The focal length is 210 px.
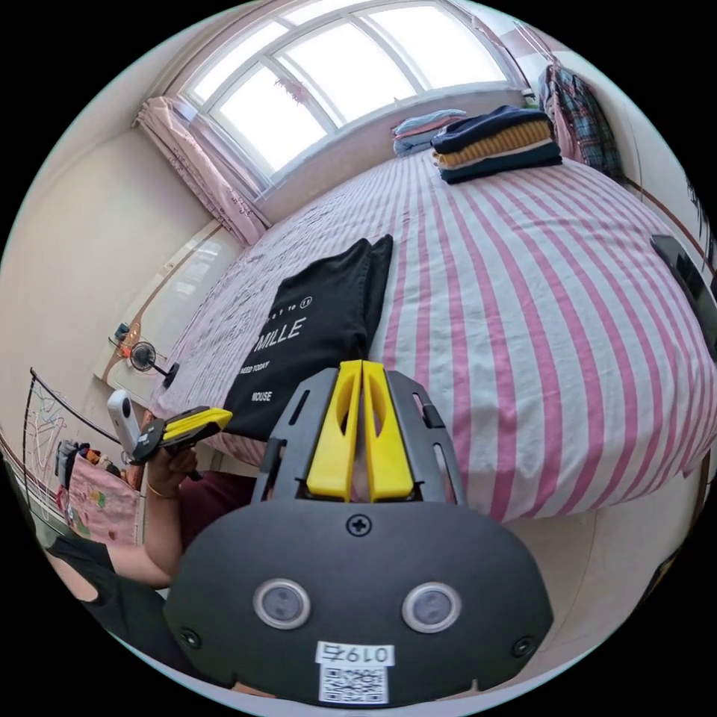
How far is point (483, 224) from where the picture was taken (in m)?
0.282

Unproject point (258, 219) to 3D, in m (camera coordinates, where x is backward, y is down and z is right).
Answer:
(-2.028, -1.778, -1.255)

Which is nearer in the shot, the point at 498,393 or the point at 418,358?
the point at 498,393

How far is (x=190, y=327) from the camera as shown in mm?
1512

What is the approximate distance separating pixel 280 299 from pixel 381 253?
297mm

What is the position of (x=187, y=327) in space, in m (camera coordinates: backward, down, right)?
(-1.581, -0.351, -1.661)

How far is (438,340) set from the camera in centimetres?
22.7

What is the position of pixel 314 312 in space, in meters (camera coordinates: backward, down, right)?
(-0.387, -0.099, -0.088)

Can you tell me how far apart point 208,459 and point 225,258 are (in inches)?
86.80

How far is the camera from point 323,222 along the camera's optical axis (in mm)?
885

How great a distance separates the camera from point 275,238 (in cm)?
145.3

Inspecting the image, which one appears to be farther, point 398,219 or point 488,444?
point 398,219

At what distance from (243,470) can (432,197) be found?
71.44 inches

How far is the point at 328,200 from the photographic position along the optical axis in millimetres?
1229

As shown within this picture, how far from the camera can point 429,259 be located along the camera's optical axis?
0.315 metres

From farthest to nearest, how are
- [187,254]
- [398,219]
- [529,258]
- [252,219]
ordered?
[252,219]
[187,254]
[398,219]
[529,258]

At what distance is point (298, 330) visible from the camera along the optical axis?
38.1 centimetres

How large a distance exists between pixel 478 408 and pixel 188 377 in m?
1.174

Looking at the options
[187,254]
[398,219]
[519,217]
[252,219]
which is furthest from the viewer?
[252,219]

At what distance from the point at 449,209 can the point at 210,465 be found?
2135 mm

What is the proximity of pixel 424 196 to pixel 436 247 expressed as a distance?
1.125 feet

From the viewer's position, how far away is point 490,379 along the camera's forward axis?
172 mm

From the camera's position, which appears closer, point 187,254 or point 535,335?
point 535,335
